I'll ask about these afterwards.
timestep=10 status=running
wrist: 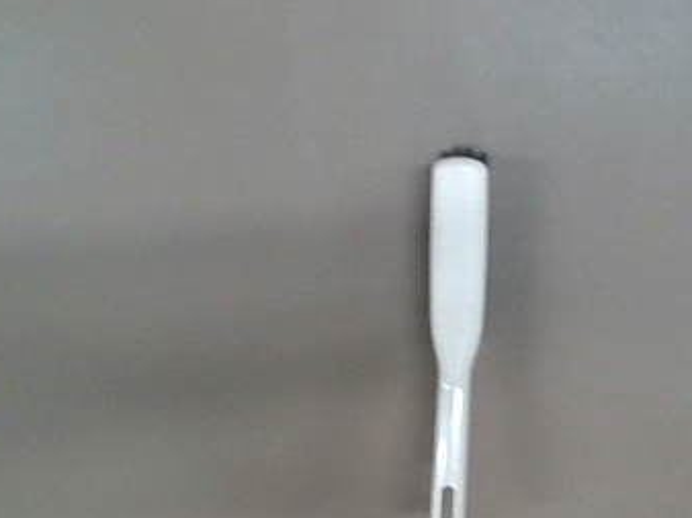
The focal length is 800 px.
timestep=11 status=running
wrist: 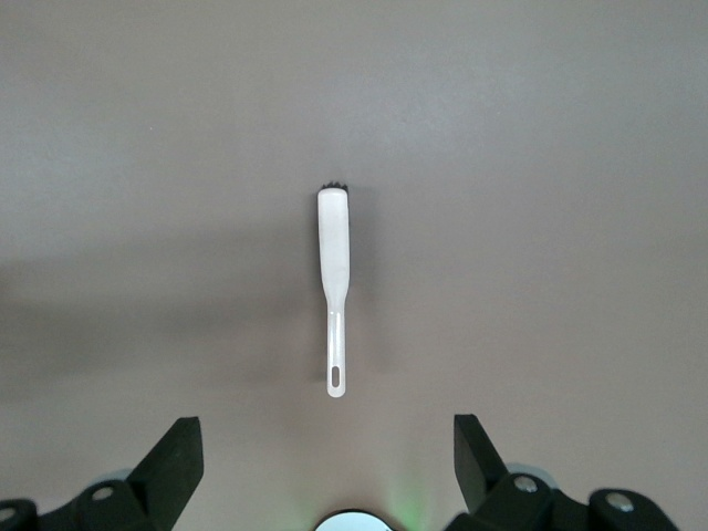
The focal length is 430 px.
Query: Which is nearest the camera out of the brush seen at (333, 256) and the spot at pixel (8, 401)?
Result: brush seen at (333, 256)
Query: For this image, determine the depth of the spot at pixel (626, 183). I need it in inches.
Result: 23.4
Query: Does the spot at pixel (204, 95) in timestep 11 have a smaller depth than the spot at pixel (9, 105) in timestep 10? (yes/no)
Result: yes
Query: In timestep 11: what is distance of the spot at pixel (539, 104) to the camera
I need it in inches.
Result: 22.3
